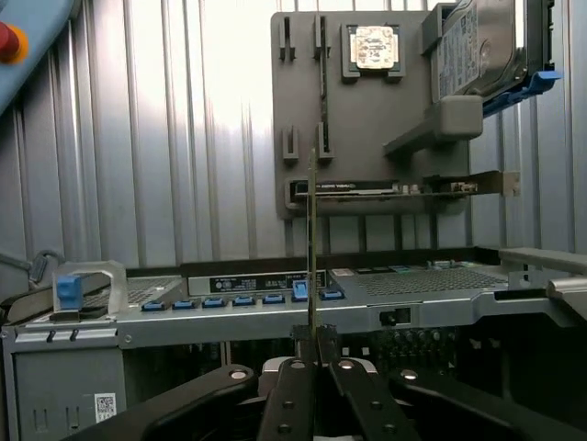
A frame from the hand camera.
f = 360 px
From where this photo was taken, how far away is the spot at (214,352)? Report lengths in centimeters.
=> It's roughly 36.6 cm from the lens.
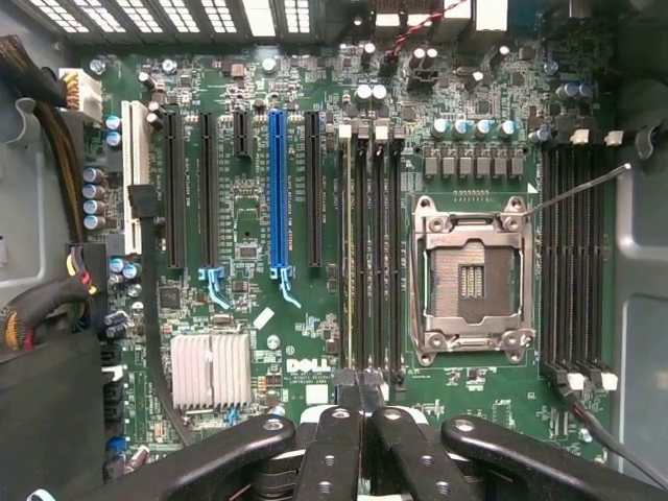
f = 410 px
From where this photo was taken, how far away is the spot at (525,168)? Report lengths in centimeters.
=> It's roughly 25.3 cm from the lens.
